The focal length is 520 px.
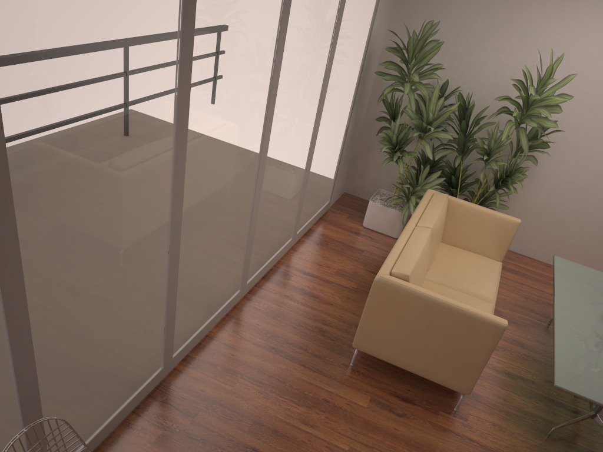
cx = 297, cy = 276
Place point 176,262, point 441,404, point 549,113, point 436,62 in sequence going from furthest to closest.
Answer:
point 436,62
point 549,113
point 441,404
point 176,262

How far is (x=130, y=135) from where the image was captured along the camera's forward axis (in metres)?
2.14

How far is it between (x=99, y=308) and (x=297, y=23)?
2.13 meters

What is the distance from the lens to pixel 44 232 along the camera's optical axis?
1.89 metres

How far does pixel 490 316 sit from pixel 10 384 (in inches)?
103

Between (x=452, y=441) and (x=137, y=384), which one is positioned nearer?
(x=137, y=384)

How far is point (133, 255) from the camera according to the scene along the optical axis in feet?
8.20

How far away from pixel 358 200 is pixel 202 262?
10.9 ft

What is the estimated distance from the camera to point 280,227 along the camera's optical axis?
445cm

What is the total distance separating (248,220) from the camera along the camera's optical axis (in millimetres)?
3716

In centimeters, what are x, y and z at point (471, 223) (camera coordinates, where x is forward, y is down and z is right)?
(468, -48, 157)

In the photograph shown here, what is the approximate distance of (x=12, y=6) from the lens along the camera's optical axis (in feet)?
4.76

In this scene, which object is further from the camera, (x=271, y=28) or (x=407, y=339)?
(x=407, y=339)

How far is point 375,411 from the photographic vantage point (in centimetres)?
348

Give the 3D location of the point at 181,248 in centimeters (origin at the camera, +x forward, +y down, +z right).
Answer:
(292, -16, -65)

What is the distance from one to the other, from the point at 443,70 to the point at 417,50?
74 cm

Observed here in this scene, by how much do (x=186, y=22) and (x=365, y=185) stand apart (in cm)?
418

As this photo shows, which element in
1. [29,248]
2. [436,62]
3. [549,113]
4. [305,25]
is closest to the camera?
[29,248]

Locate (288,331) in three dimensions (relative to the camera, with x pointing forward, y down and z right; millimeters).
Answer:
(3989, 424, -73)

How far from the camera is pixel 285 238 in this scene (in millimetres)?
4728

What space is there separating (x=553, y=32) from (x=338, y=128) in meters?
2.12

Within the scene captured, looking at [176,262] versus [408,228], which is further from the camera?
[408,228]

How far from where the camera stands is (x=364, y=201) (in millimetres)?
6202
